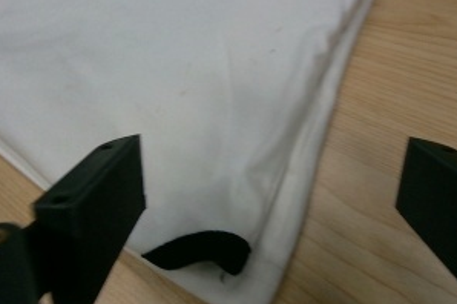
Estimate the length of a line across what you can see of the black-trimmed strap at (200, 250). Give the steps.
Real span ≈ 3.3 cm
Edges: (157, 247), (249, 254)
Span in pixels = √((249 - 157)² + (254 - 247)²) = 92 px
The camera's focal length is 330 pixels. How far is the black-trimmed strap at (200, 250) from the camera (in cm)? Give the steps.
Depth = focal length × real span / span in pixels = 330 × 3.3 / 92 = 11.8 cm
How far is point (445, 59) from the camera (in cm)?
15.6
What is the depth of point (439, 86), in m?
0.148
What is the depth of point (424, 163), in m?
0.086
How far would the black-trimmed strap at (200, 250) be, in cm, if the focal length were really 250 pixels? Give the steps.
Depth = focal length × real span / span in pixels = 250 × 3.3 / 92 = 9.0 cm
